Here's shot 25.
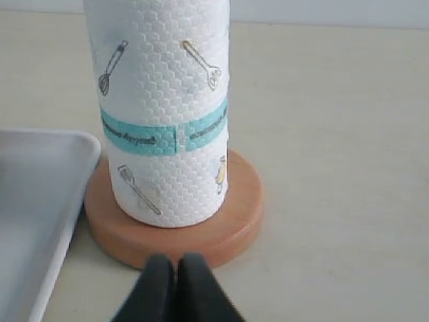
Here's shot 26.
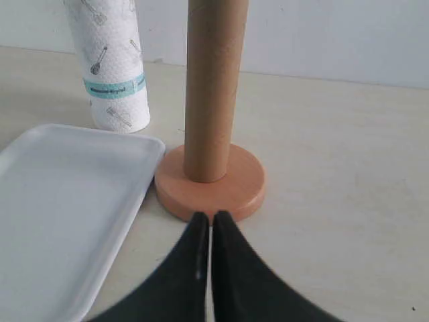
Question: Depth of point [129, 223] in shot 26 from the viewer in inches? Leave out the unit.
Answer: 13.0

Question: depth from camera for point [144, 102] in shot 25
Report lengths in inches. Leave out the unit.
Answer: 10.4

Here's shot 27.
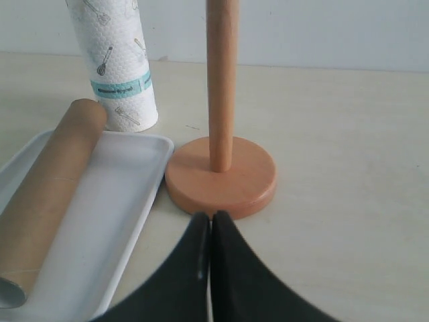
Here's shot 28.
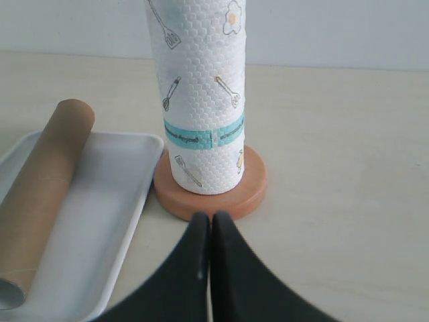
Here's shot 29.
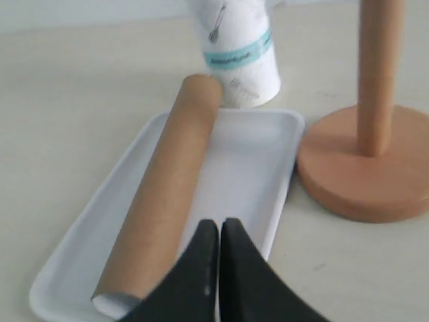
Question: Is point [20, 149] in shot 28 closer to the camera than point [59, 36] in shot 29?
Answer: yes

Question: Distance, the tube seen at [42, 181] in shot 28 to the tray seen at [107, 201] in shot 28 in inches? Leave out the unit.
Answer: 2.8

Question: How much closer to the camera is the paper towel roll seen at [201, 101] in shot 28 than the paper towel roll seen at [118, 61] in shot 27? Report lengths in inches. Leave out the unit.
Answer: 5.9

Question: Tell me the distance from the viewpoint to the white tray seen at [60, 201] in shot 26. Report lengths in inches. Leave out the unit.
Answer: 14.1

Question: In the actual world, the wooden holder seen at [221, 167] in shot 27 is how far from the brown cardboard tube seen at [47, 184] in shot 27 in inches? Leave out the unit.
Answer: 6.9

